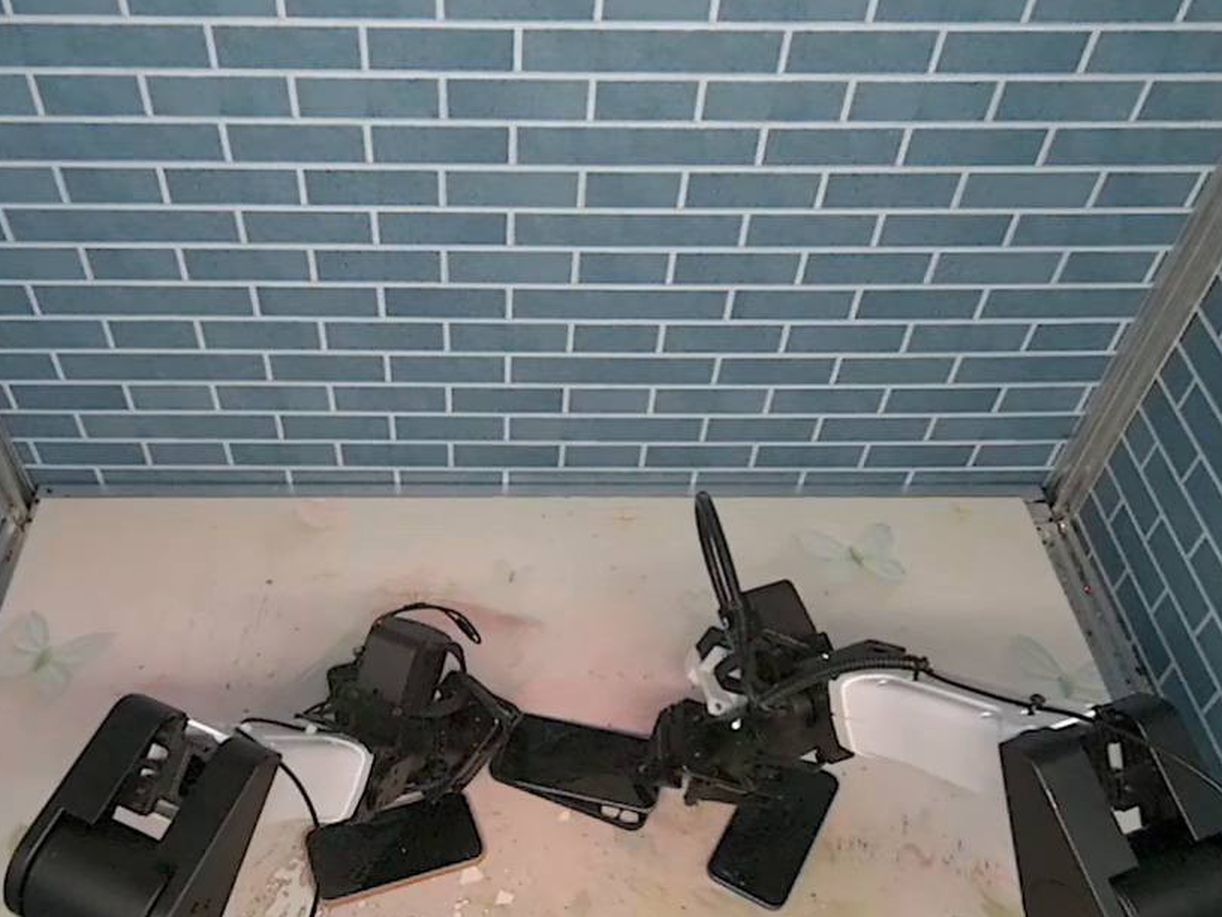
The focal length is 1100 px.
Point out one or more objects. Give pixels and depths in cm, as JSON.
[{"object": "blue-edged black phone", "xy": [758, 857], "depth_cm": 96.7}]
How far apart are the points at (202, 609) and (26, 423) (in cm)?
29.9
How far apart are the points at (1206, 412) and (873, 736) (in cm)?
59.9
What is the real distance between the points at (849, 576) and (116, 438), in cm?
81.0
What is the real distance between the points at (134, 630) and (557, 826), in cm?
47.3
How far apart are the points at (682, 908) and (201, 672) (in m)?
0.51
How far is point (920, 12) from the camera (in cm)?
87.6
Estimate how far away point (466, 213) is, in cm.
100.6
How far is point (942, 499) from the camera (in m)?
1.27
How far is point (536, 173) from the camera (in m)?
0.97
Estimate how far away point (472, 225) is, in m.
1.02
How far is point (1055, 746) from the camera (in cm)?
54.5
